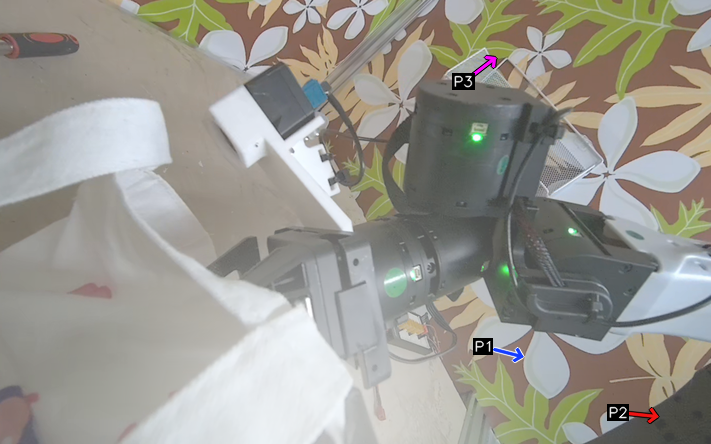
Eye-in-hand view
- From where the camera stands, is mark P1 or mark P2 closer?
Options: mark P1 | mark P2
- mark P2
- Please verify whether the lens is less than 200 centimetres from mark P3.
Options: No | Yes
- Yes
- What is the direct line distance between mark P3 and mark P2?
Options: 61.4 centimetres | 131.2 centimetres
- 61.4 centimetres
